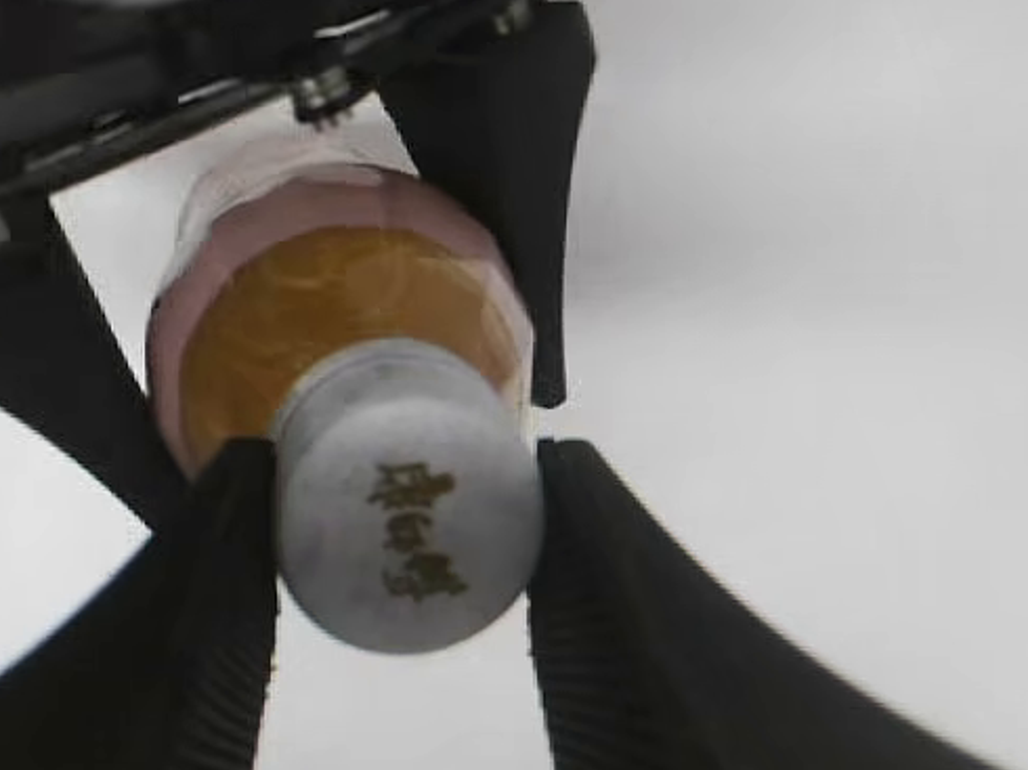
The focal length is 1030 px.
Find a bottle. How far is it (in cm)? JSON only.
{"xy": [340, 319], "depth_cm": 14.2}
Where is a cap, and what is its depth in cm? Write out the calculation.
Location: (410, 494)
Endpoints: (403, 338), (414, 650)
Apparent span = √((414 − 403)² + (650 − 338)²) = 312 px
Actual span ≈ 3.4 cm
Depth = focal length × actual span ÷ apparent span = 1030 × 3.4 ÷ 312 = 11.2 cm
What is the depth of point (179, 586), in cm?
8.6
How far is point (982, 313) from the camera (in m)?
0.355
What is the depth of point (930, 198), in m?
0.343
